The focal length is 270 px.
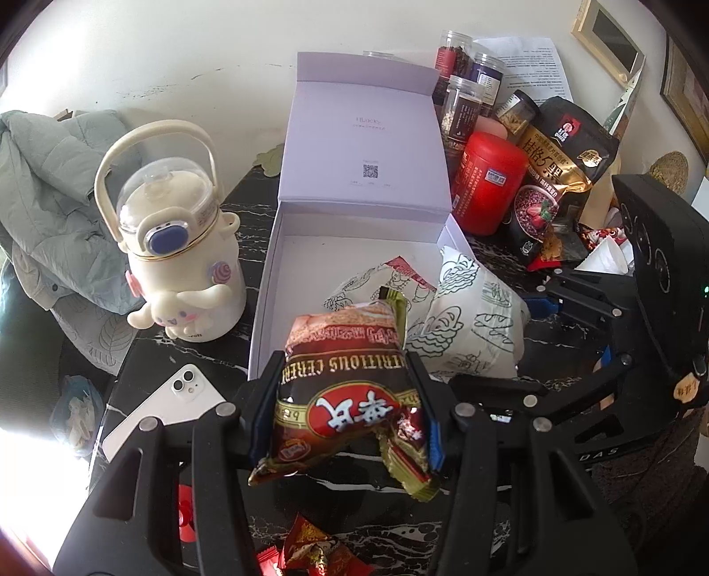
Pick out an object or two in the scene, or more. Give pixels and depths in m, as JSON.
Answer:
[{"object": "cream cartoon kettle", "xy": [177, 266], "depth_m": 0.163}, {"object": "black snack pouch", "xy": [558, 173], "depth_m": 0.292}, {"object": "red canister", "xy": [487, 182], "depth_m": 0.337}, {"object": "open lilac box", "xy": [359, 222], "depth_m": 0.346}, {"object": "white phone", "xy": [163, 408], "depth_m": 0.188}]

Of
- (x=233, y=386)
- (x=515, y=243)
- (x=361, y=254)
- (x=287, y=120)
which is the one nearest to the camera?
(x=233, y=386)

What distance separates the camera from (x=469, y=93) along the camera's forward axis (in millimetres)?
301

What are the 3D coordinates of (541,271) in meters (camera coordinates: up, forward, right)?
(0.020, 0.369, 0.325)

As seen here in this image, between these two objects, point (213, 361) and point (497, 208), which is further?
point (497, 208)

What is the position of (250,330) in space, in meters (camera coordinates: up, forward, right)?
(-0.048, 0.264, -0.098)

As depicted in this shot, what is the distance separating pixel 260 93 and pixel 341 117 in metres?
0.293

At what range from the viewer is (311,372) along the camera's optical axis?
0.273 feet

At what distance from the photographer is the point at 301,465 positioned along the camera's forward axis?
7.3 centimetres

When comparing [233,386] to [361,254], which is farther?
[361,254]

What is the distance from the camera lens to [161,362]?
0.224 meters

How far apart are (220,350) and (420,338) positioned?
20.3 centimetres

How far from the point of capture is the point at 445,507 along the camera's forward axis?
166mm

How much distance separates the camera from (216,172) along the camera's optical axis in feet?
0.550

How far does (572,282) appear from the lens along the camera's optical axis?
0.147m

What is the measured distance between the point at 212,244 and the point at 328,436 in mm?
161

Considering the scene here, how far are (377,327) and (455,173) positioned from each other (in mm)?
387

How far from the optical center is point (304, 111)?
0.334 meters
